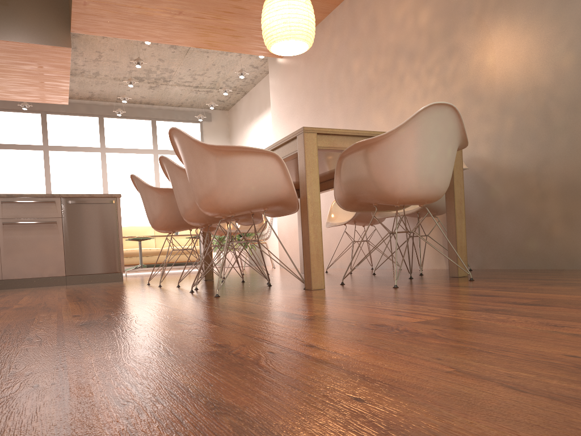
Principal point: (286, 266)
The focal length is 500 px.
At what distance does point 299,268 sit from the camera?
20.6ft

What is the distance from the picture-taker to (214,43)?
6.08 m

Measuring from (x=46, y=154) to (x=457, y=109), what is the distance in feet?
29.4

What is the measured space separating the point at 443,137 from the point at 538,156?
1.18 metres

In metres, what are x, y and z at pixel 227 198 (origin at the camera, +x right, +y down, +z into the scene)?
(-0.30, -0.34, 2.49)

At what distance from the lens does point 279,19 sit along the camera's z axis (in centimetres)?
364

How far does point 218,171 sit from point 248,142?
25.6 feet

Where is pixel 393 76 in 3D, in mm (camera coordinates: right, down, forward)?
(969, -1726, 4545)

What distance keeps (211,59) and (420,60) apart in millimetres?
4822

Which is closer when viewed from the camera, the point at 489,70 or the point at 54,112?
the point at 489,70

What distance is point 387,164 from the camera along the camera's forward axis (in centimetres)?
243

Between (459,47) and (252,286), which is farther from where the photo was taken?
(459,47)

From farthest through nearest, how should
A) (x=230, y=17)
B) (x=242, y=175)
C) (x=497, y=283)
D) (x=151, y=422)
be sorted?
(x=230, y=17) → (x=242, y=175) → (x=497, y=283) → (x=151, y=422)

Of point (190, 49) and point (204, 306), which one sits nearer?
point (204, 306)

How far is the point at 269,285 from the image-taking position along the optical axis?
3045 mm

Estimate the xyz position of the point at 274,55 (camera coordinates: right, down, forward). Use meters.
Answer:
(-0.15, -2.76, 6.55)

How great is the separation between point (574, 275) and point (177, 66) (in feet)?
24.3

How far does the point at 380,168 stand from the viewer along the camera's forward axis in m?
2.46

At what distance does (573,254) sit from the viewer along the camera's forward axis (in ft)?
10.0

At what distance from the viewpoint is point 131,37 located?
19.1ft

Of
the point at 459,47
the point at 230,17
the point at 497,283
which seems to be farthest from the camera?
the point at 230,17

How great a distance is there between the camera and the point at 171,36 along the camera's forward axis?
583 cm

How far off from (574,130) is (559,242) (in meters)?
0.68
